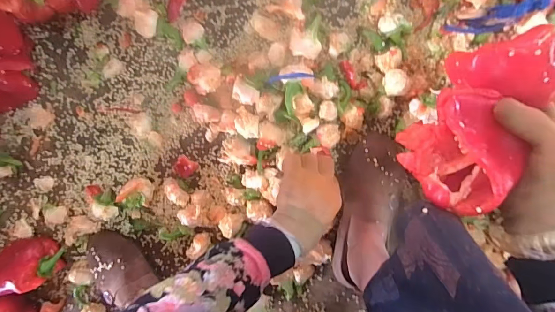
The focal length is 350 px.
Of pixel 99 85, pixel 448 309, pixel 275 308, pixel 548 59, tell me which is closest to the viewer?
pixel 448 309

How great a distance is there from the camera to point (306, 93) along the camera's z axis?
1.687ft

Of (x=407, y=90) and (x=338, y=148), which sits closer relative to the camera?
(x=407, y=90)

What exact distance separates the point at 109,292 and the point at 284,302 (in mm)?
291

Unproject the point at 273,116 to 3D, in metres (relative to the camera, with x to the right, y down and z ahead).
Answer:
(-0.007, -0.060, 0.520)

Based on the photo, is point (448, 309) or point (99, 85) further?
point (99, 85)

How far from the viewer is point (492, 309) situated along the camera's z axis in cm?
23.7

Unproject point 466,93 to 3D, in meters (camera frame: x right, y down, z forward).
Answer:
(0.178, -0.060, 0.335)

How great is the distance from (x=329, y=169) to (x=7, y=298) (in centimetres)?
56.7

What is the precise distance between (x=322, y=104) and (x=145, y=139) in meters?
0.287

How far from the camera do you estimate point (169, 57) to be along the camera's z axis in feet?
1.760

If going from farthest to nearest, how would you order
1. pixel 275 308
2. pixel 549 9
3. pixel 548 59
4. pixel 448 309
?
pixel 275 308 > pixel 549 9 > pixel 548 59 > pixel 448 309

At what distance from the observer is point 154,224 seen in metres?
0.588

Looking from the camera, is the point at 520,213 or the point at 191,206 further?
the point at 191,206

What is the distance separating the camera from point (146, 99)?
54.8 cm

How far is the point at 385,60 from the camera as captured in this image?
1.641ft

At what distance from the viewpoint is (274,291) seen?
0.607 meters

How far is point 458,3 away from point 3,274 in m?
0.812

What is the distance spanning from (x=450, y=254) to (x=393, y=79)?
0.284m

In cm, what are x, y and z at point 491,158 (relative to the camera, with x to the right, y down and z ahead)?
(18.7, 0.2, 31.6)

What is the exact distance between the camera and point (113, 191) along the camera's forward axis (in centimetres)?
56.7

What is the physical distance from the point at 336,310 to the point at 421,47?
452 millimetres

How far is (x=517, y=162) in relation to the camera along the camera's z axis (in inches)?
13.01
